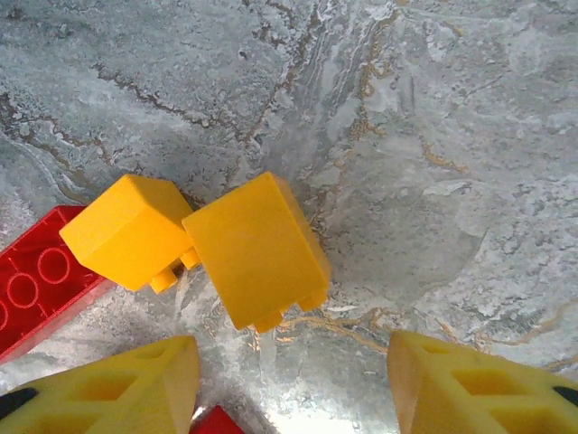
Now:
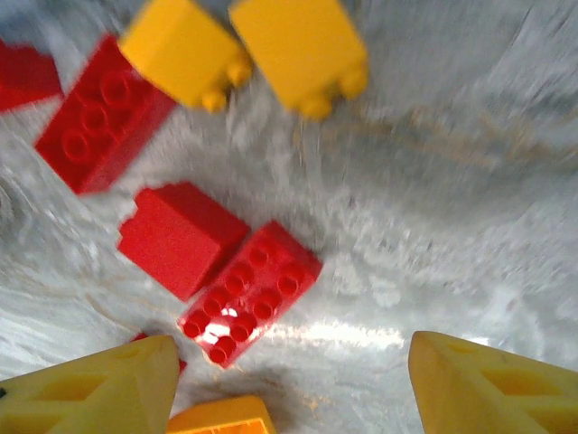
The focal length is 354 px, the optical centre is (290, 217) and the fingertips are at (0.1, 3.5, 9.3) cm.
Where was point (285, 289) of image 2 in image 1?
out of view
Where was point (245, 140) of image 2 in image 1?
[194, 318]
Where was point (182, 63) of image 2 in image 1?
[130, 255]
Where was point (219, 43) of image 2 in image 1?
[173, 238]
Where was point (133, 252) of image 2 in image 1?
out of view
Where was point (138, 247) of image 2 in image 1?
out of view
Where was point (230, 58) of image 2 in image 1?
[185, 250]
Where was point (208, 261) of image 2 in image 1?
out of view
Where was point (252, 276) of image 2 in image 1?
out of view
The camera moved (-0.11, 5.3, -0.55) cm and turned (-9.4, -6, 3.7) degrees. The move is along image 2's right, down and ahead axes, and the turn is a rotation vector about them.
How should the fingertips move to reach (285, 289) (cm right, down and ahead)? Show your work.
Same point in image 1: out of view, so can't triangulate
Estimated depth ≈ 14.2 cm
Right of the camera = (x - centre x) * depth / focal length = (285 - 290) * 14.2 / 354 = -0.2 cm
Down from the camera = (y - centre y) * depth / focal length = (289 - 217) * 14.2 / 354 = 2.9 cm
Offset = (right, down, depth) - fingertips = (-0.2, 2.9, 14.2) - (0.1, 3.5, 9.3) = (-0.3, -0.6, 4.9) cm
Between the fingers? no
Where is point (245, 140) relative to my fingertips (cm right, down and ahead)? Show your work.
Same point in image 1: (194, 318)
Lens distortion: small
Without the rotation = (194, 318) rotated by (9.4, 6, -3.7) degrees = (240, 260)
Shift in y = 260 - 140 = 120 px
Pixels from centre = 260 - 217 = 43 px
Depth = (focal length * move down - pixels from centre * move ahead) / shift = (354 * 5.3 - 43 * (-0.55)) / 120 = (1876.2 - (-23.65)) / 120 = 1899.85 / 120 = 15.8 cm
Right of the camera = (x - centre x) * depth / focal length = (245 - 290) * 15.8 / 354 = -2.0 cm
Down from the camera = (y - centre y) * depth / focal length = (140 - 217) * 15.8 / 354 = -3.4 cm
Offset = (right, down, depth) - fingertips = (-2.0, -3.4, 15.8) - (0.1, 3.5, 9.3) = (-2.1, -6.9, 6.5) cm
Between the fingers? no
